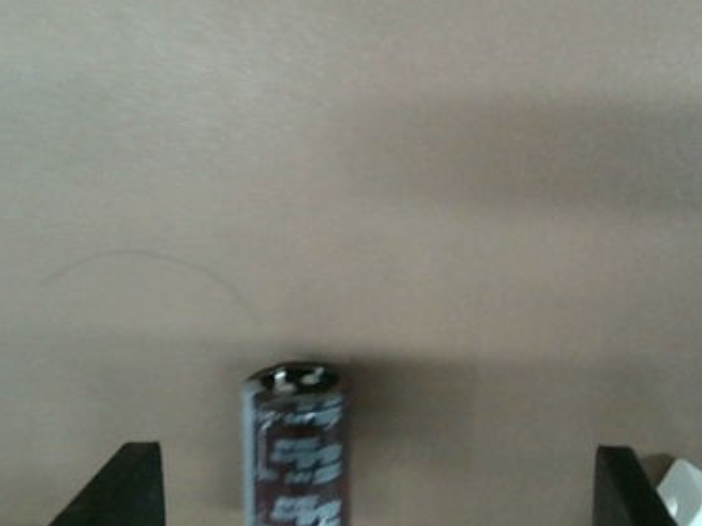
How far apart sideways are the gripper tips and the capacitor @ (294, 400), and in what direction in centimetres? 2.4 to the left
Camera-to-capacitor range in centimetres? 19.4
